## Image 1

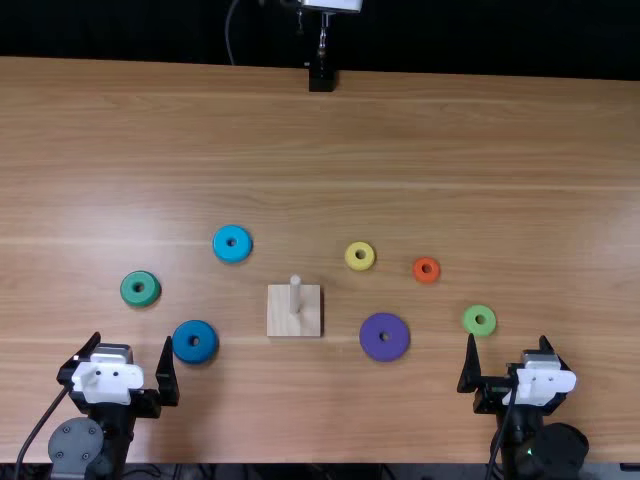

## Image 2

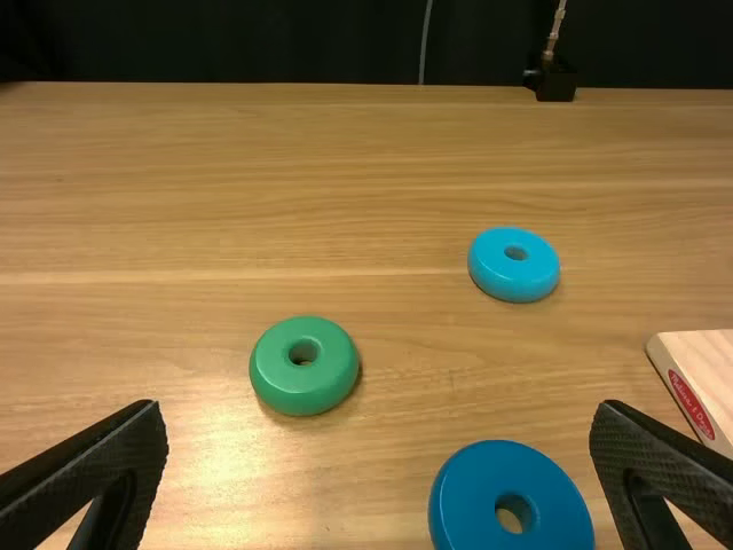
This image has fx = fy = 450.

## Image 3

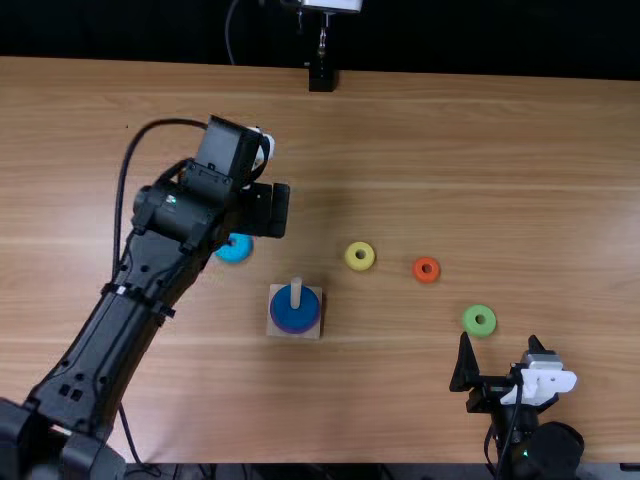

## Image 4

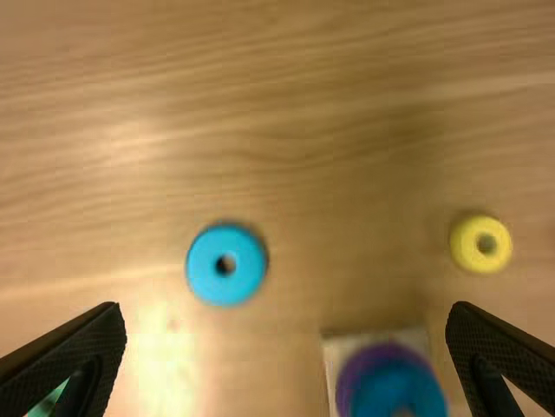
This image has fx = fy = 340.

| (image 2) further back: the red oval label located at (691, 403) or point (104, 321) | Point (104, 321) |
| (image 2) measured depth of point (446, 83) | 0.617 m |
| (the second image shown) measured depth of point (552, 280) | 0.292 m |
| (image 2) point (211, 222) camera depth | 0.349 m |
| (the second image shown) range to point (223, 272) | 0.308 m |
